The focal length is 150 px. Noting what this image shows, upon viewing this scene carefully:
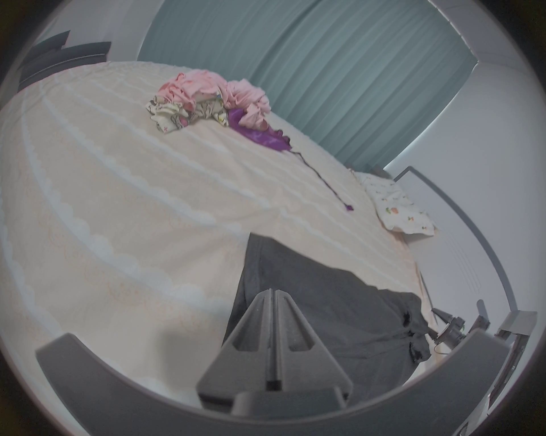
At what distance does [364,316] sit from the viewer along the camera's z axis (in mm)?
162

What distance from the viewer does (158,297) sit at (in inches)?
3.23

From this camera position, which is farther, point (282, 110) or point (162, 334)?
point (282, 110)

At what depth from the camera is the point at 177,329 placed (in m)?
0.077

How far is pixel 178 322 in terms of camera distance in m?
0.080

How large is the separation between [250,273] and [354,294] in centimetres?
15.5

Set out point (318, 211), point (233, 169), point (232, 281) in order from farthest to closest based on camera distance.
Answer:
point (318, 211) > point (233, 169) > point (232, 281)

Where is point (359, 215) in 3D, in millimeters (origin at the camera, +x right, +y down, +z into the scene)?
(314, -10, 489)

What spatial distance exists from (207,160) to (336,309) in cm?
27.2

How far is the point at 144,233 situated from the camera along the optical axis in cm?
10.1

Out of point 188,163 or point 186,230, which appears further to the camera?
point 188,163

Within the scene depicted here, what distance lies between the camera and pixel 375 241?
0.434 metres

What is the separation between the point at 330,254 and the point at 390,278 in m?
0.280

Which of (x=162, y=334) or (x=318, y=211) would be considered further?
(x=318, y=211)

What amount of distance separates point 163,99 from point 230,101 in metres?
0.175

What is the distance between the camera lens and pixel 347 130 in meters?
1.247

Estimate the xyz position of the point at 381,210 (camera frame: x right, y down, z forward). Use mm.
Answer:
(616, -42, 720)

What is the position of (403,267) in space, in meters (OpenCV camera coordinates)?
(0.587, 0.222, 0.507)

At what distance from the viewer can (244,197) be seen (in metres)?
0.203

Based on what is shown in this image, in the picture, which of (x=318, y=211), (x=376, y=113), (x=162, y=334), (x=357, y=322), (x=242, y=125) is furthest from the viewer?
(x=376, y=113)

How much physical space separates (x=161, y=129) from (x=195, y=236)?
206 mm

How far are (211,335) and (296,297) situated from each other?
0.278 ft

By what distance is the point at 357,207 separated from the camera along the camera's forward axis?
535 mm
